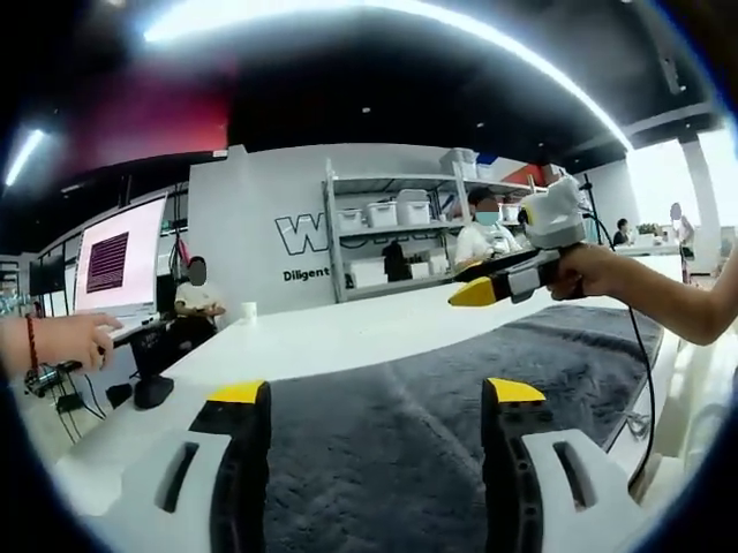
Of the two, pixel column 271, row 252 and pixel column 488, row 156, which is closest to the camera? pixel column 271, row 252
Of the two, the white table seen at column 334, row 340 and pixel column 407, row 218, which is closest to the camera? the white table seen at column 334, row 340
Of the two, pixel column 419, row 80 and pixel column 216, row 176, which is closest to the camera? pixel column 419, row 80
Of the two, pixel column 467, row 105 and pixel column 301, row 479, which is closest to the camera? pixel column 301, row 479
